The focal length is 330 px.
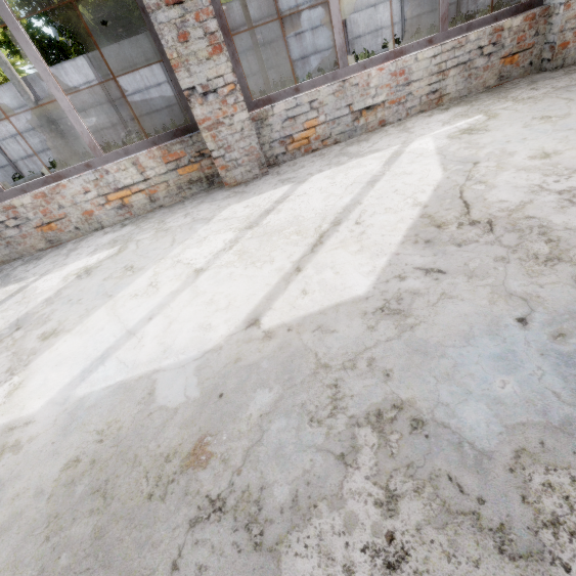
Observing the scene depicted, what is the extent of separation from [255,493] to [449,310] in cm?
136

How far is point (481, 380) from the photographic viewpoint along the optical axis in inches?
57.7

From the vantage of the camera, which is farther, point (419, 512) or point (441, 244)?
point (441, 244)

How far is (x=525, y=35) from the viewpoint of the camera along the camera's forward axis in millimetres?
4031

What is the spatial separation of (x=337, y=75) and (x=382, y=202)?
218 centimetres

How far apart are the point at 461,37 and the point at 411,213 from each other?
2972 mm

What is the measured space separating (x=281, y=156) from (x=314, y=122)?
588 mm

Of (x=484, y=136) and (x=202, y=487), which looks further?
(x=484, y=136)

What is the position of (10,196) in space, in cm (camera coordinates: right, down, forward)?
(-344, -113, 424)

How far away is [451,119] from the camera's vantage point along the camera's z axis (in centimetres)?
392

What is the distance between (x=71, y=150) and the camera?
1596cm

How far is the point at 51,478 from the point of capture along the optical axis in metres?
1.78

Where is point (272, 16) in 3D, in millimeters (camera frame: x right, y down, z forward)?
(-663, -12389, 15111)

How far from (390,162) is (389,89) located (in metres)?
1.33

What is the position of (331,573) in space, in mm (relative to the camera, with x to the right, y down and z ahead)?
(156, 996, 1128)

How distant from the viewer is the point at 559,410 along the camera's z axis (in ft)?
4.19

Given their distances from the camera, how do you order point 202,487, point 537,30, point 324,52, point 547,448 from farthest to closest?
point 324,52, point 537,30, point 202,487, point 547,448

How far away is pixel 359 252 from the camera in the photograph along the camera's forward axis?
2466 mm

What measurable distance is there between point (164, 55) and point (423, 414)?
430 centimetres

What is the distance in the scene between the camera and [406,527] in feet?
3.79

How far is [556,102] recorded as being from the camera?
3421mm

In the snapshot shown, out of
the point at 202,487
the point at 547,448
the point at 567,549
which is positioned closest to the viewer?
the point at 567,549

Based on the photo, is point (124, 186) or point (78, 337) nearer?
point (78, 337)
